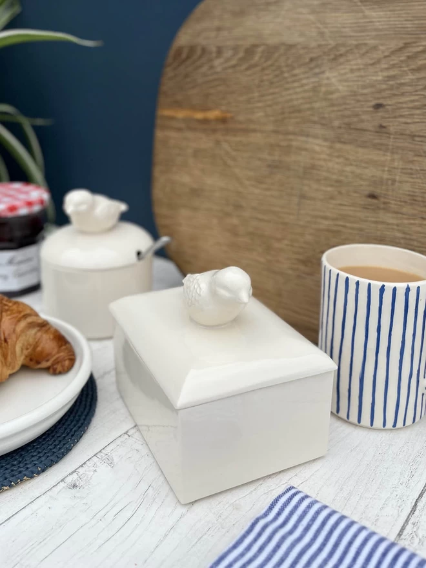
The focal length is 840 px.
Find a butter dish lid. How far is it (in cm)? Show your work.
Pixel: (214, 349)
Endpoints: (117, 323), (334, 368)
Apparent size = sqrt((334 - 117)^2 + (368 - 323)^2) = 222 px
Physical size: about 14.6 cm
Depth = focal length * physical size / apparent size = 840 * 14.6 / 222 = 55.2 cm
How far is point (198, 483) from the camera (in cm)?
53.7
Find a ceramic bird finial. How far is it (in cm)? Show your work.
Pixel: (217, 295)
Endpoints: (186, 306), (250, 284)
Apparent size = sqrt((250 - 186)^2 + (306 - 284)^2) = 68 px
Physical size: about 4.5 cm
Depth = focal length * physical size / apparent size = 840 * 4.5 / 68 = 55.6 cm
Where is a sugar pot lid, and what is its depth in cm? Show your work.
Pixel: (97, 236)
Endpoints: (48, 236), (168, 240)
Apparent size = sqrt((168 - 48)^2 + (240 - 236)^2) = 120 px
Physical size: about 10.2 cm
Depth = focal length * physical size / apparent size = 840 * 10.2 / 120 = 71.4 cm
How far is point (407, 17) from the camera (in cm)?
59.8
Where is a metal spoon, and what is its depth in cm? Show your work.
Pixel: (153, 247)
Endpoints: (137, 258), (170, 237)
Apparent size = sqrt((170 - 137)^2 + (258 - 237)^2) = 39 px
Physical size: about 3.3 cm
Depth = focal length * physical size / apparent size = 840 * 3.3 / 39 = 71.1 cm
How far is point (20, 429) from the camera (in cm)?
54.9
